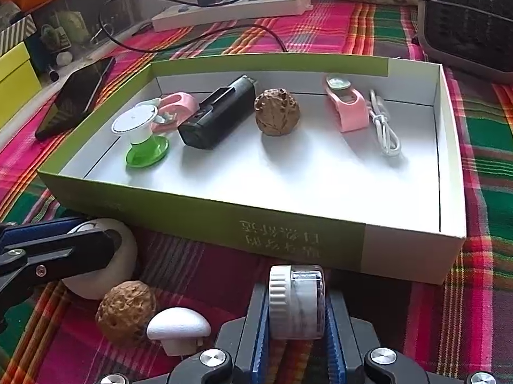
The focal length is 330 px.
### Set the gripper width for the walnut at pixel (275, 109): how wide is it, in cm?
2.8 cm

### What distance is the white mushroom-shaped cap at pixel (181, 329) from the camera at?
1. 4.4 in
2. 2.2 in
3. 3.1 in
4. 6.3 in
1.

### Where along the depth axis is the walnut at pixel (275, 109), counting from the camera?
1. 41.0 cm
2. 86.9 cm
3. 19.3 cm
3.

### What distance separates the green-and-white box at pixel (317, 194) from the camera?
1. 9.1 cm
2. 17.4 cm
2.

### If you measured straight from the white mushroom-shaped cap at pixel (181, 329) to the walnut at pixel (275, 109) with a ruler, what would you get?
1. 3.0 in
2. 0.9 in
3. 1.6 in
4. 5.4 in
4.

